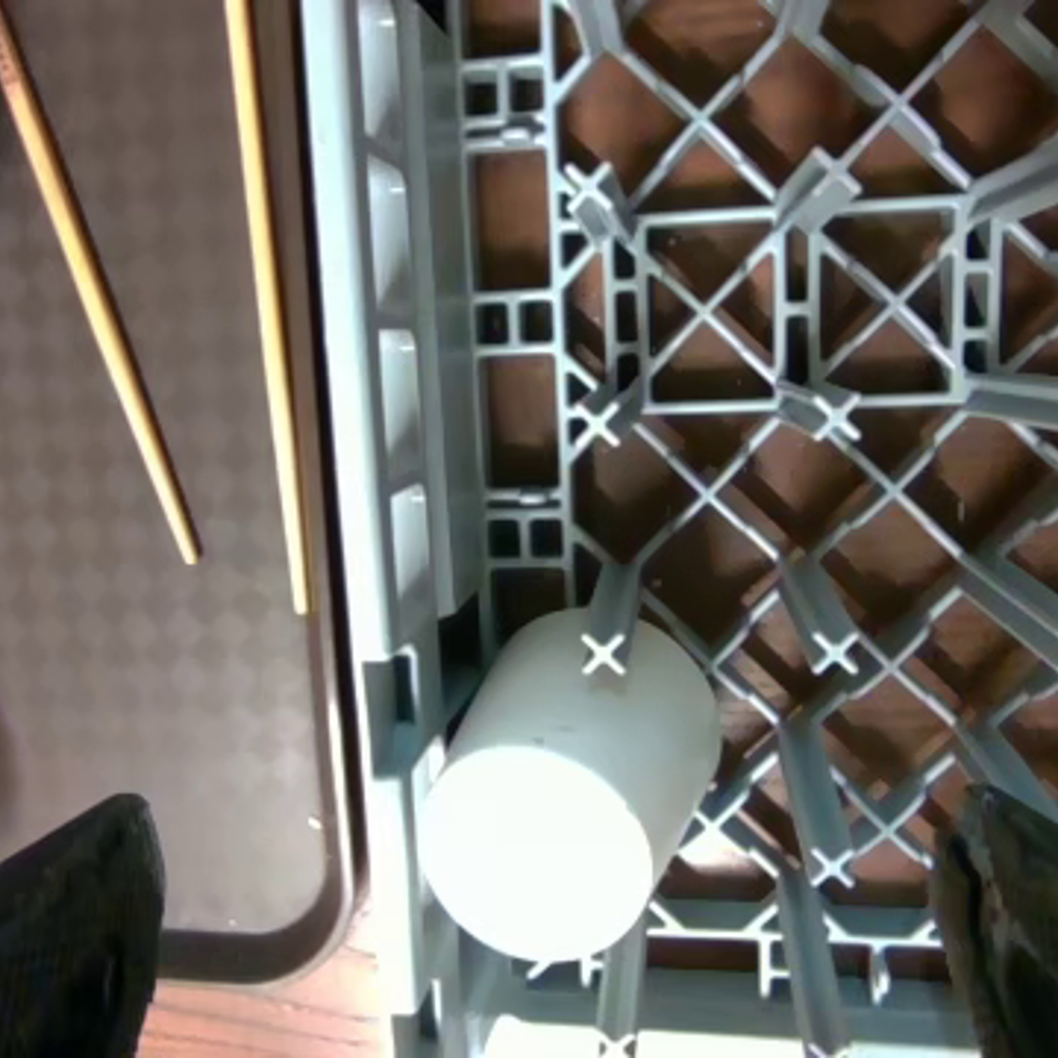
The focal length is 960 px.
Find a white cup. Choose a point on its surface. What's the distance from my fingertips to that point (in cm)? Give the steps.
Where the fingertips would meet: pixel (533, 875), depth ≈ 9.5 cm
White cup: pixel (559, 806), depth ≈ 22.8 cm
Ahead = object depth - fingertip depth = 22.8 - 9.5 = 13.3 cm
Right of the fingertips ≈ 0.6 cm
Down from the fingertips ≈ 3.3 cm
Total distance = √(ahead² + right² + down²) = √(13.3² + 0.6² + 3.3²) = 13.7 cm
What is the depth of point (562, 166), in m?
0.29
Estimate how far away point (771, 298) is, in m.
0.29
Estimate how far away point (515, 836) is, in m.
0.23
